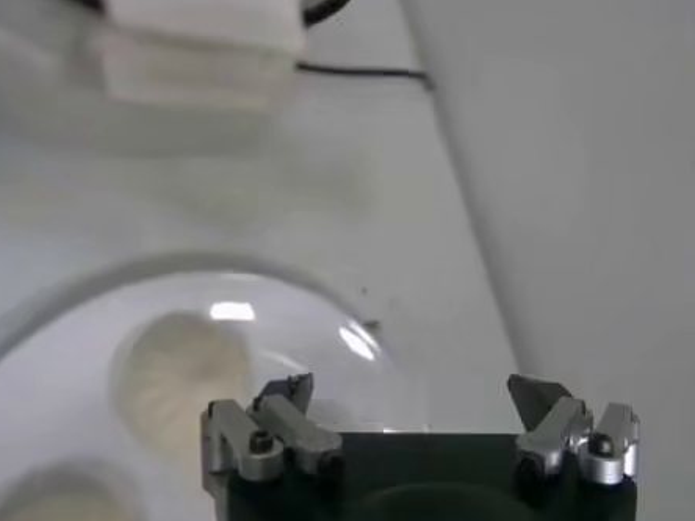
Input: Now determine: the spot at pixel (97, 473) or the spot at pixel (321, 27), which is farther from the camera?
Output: the spot at pixel (321, 27)
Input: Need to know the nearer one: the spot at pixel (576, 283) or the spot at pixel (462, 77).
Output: the spot at pixel (576, 283)
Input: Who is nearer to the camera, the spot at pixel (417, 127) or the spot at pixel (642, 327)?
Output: the spot at pixel (642, 327)
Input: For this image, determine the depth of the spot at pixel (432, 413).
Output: around 40.7 centimeters
